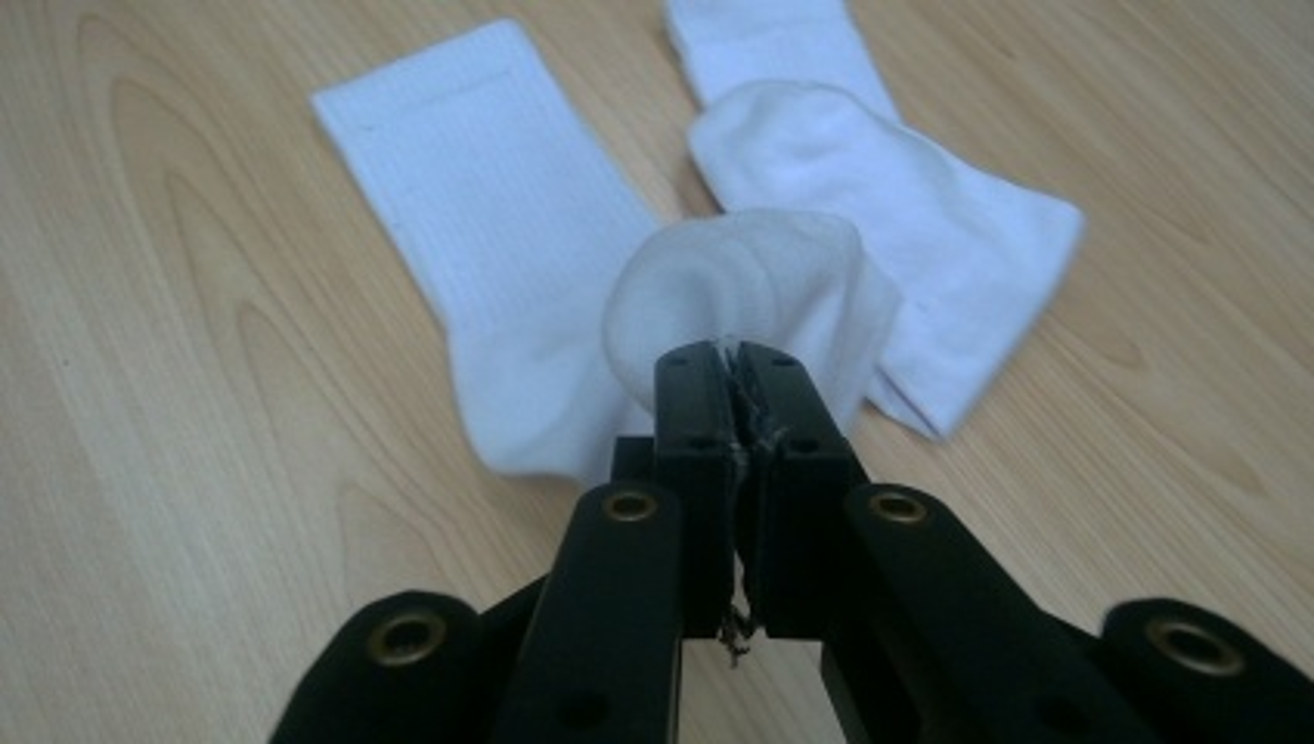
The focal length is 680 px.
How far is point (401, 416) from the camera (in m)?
0.18
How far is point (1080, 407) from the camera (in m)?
0.21
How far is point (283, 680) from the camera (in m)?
0.15
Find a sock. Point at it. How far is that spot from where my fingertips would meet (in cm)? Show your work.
Where the fingertips would meet: at (709, 410), depth ≈ 11.2 cm
Sock: at (519, 221), depth ≈ 20.3 cm
Ahead = object depth - fingertip depth = 20.3 - 11.2 = 9.1 cm
Right of the fingertips ≈ -5.0 cm
Down from the fingertips ≈ -5.2 cm
Distance = sqrt(ahead^2 + right^2 + down^2) = sqrt(9.1^2 + (-5.0)^2 + (-5.2)^2) = 11.6 cm
